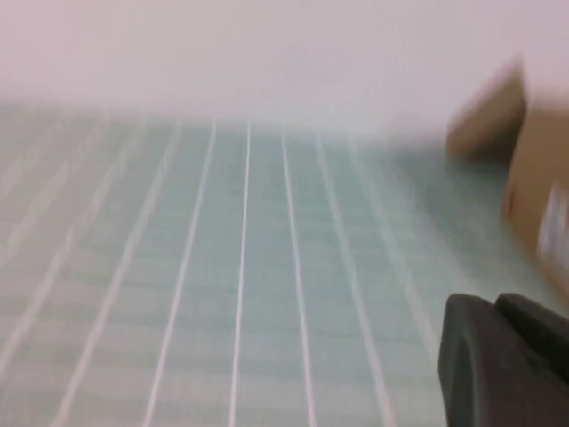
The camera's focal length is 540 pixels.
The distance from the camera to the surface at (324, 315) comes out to 40.5 centimeters.
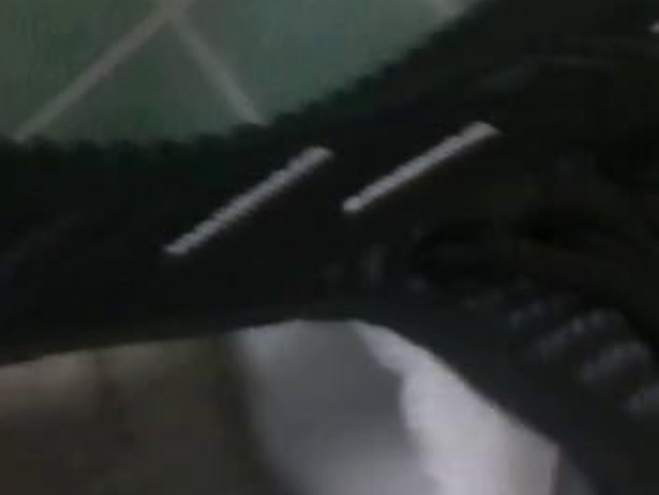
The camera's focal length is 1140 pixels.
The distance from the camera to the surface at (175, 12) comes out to 21.0 centimeters.
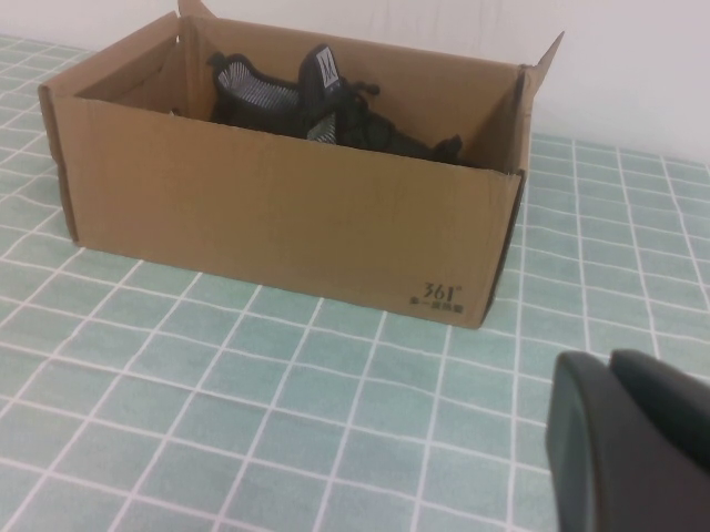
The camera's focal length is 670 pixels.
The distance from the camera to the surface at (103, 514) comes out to 33.6 centimeters.
